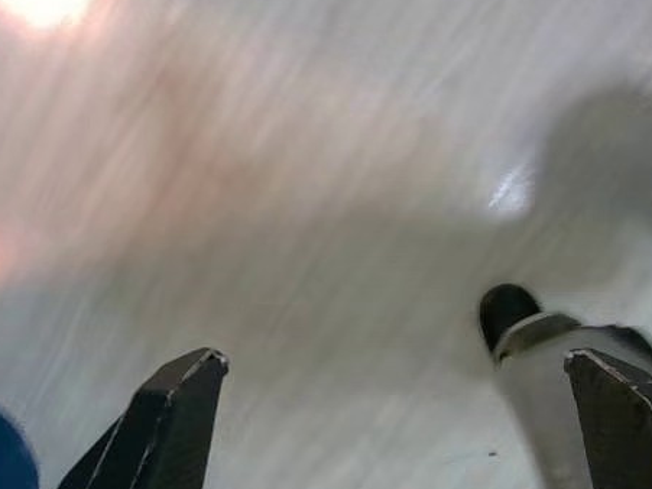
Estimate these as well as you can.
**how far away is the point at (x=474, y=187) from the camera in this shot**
I'd say 59 centimeters.

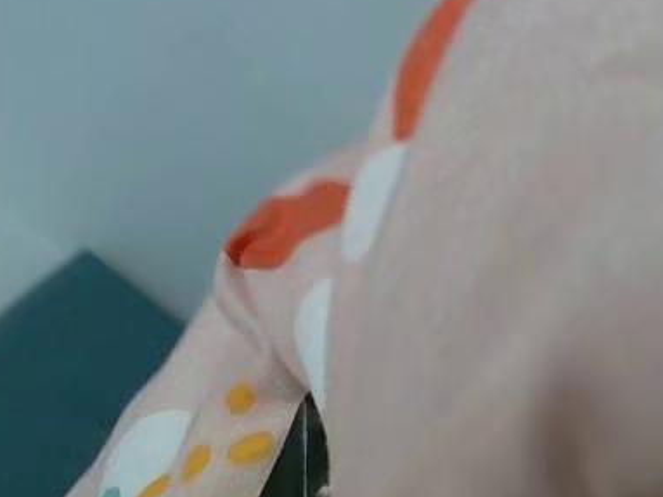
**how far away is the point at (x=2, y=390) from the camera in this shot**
I'd say 91 centimeters.

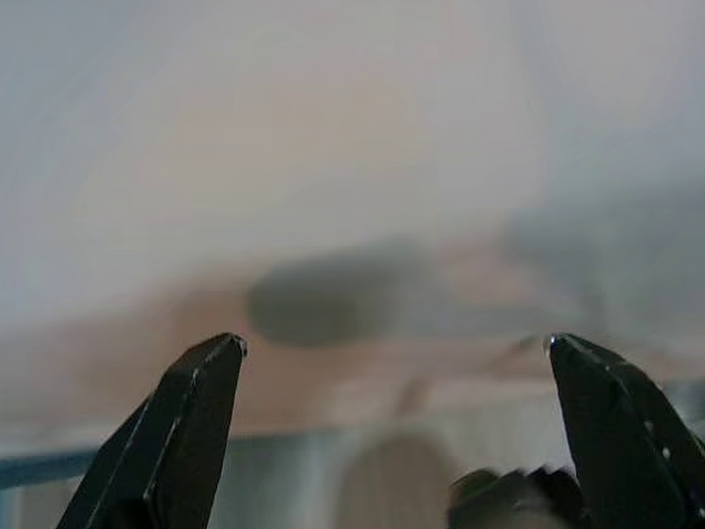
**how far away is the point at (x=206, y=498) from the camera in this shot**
I'd say 8 centimeters.

